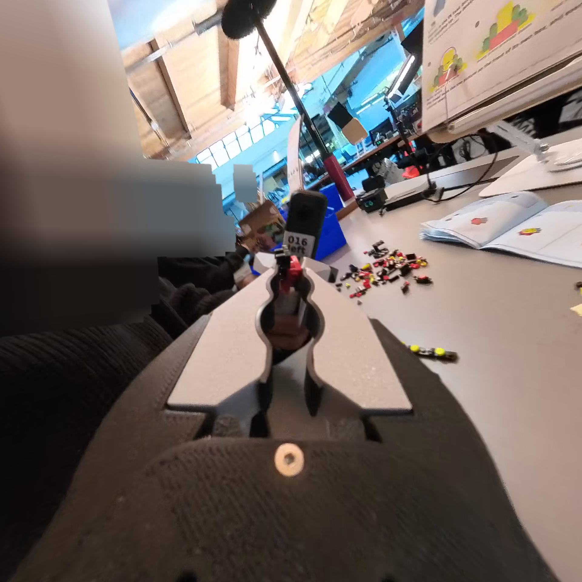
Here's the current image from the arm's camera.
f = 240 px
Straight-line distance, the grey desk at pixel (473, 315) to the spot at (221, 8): 477.3 centimetres.
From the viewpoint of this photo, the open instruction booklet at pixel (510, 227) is 33.3 centimetres away.
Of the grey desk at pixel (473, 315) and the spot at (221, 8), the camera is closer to the grey desk at pixel (473, 315).
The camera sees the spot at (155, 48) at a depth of 317.3 centimetres.
